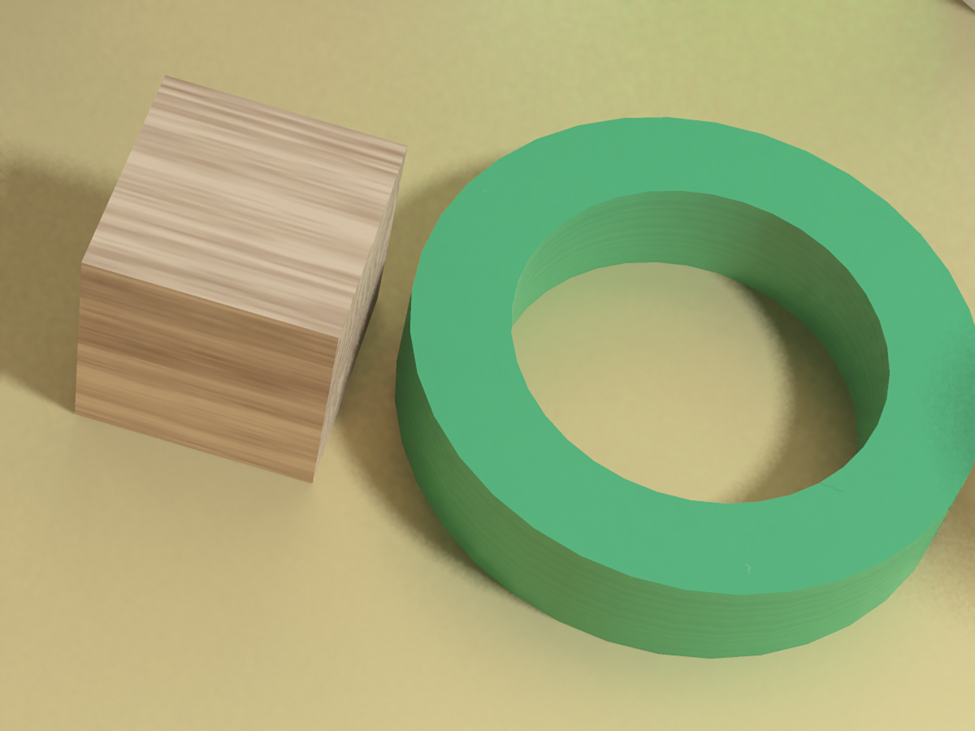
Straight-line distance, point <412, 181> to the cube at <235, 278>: 9.1cm.
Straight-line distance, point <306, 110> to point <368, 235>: 8.7cm.
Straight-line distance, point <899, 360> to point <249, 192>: 13.4cm.
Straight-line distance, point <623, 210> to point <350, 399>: 6.9cm.
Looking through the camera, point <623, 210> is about 53.3cm away.
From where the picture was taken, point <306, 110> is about 56.1cm away.
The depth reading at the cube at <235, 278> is 47.1cm.
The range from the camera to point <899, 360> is 51.5cm.
